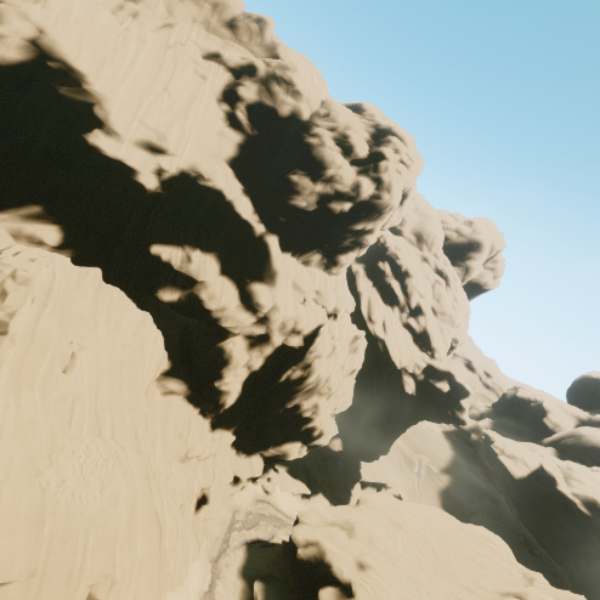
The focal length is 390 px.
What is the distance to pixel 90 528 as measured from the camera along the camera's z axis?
45.7 ft

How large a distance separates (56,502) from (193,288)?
18.7 meters

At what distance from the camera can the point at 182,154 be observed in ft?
102

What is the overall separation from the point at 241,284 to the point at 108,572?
2172cm

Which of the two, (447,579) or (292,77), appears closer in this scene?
(447,579)

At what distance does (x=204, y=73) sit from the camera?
33772 mm

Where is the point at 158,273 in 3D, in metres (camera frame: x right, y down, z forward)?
(-10.79, -2.09, 30.76)

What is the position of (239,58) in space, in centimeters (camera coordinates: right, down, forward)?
(-551, -2255, 3581)

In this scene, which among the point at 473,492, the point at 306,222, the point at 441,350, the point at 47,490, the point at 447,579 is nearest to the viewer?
the point at 47,490

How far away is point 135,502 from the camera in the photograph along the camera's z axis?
15.7m

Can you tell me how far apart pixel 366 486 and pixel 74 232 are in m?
49.7

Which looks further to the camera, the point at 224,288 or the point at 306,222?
the point at 306,222

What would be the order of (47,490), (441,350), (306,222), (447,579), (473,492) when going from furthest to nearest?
(473,492), (441,350), (306,222), (447,579), (47,490)

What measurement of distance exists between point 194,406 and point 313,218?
18.6 m

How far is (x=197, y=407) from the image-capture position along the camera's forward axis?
30128 millimetres

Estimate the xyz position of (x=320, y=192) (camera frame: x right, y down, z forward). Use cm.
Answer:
(187, -960, 3408)

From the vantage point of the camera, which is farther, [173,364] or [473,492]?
[473,492]

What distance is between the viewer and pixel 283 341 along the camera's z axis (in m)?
32.8

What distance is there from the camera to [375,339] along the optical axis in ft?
169

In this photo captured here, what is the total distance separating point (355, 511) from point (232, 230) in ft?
80.7

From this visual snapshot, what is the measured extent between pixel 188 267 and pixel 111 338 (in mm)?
8533

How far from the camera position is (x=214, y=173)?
30908mm

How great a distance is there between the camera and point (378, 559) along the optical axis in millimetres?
25505
